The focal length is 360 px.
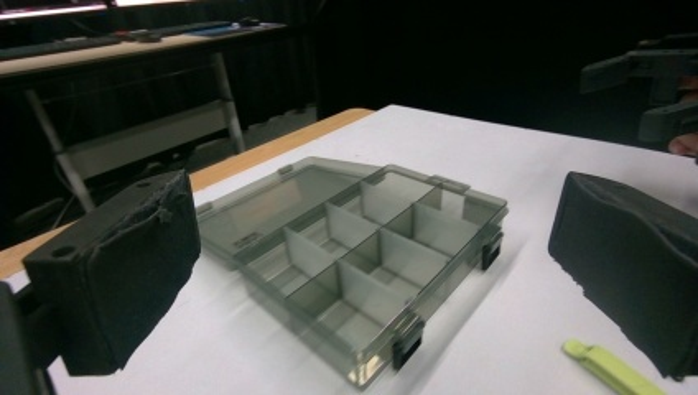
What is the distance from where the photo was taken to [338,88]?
1.519 meters

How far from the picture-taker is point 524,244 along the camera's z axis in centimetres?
32.3

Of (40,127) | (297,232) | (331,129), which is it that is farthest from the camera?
(40,127)

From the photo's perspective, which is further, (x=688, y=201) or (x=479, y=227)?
(x=688, y=201)

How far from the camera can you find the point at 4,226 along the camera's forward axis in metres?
1.388

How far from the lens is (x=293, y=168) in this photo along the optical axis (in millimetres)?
473

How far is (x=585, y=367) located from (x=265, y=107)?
2.571 metres

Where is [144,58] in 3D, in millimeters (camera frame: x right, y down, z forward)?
(-604, -411, 1044)

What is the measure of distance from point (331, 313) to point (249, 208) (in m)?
0.182

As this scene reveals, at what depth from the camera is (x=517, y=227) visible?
13.53 inches

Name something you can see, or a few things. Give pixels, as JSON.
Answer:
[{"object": "box", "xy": [354, 247]}]

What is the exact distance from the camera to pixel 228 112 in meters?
1.828

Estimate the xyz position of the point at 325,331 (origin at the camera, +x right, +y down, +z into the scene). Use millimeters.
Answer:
(-14, 79, 210)

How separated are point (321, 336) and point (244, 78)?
242.3 centimetres

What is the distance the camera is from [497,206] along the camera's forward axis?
0.312 metres

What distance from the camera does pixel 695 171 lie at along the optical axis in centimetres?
40.8

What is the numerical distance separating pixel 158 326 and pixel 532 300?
0.931 ft
